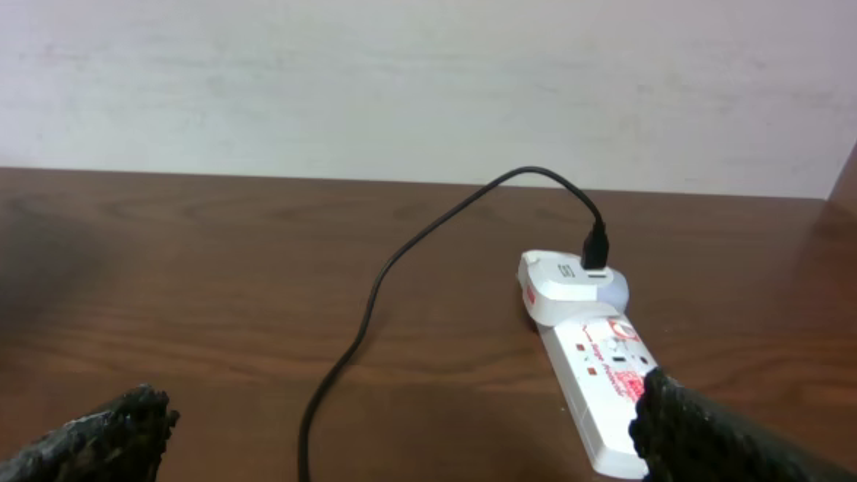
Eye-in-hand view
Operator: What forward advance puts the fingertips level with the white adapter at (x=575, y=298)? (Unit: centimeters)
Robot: Around 21.5cm forward.
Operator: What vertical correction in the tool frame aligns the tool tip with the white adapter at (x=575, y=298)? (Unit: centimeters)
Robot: You'd move 9.5cm down.
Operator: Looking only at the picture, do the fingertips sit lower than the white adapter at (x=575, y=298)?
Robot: Yes.
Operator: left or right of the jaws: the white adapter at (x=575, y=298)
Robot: For the white adapter at (x=575, y=298), it's right.
